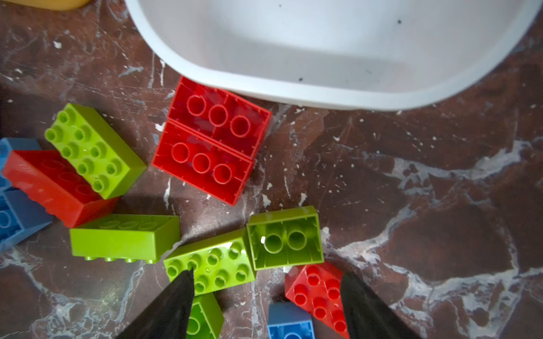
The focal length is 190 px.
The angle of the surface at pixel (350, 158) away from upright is 90 deg.
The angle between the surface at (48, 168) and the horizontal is 87 deg.
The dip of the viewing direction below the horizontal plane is 83 deg.
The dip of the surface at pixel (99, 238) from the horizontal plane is 1 deg.
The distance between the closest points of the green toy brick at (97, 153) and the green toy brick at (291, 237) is 4 inches.
